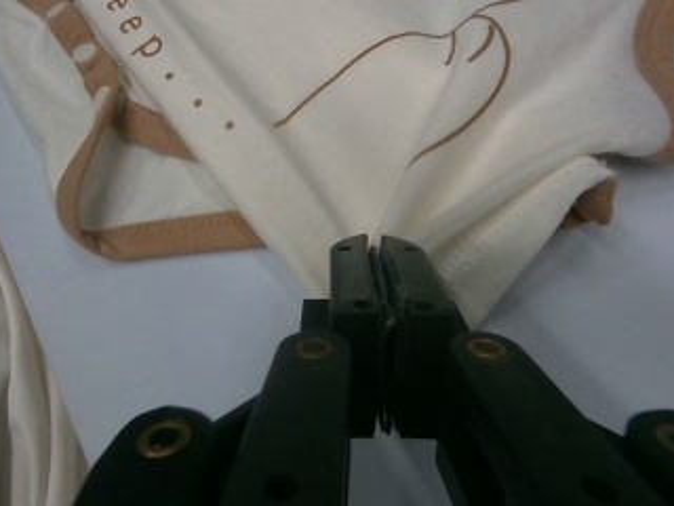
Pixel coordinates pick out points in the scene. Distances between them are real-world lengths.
| straight-line distance point (x=251, y=150) to point (x=373, y=53) | 5.1 centimetres |
| point (x=251, y=150) range from camera | 13.0 centimetres |
| larger camera distance point (x=647, y=192) or point (x=373, y=53) | point (x=373, y=53) |
| point (x=561, y=348) camera distance | 10.4 centimetres |
| proximity winner point (x=165, y=296) vs point (x=137, y=34) | point (x=165, y=296) |
| point (x=300, y=91) depth | 14.2 centimetres |
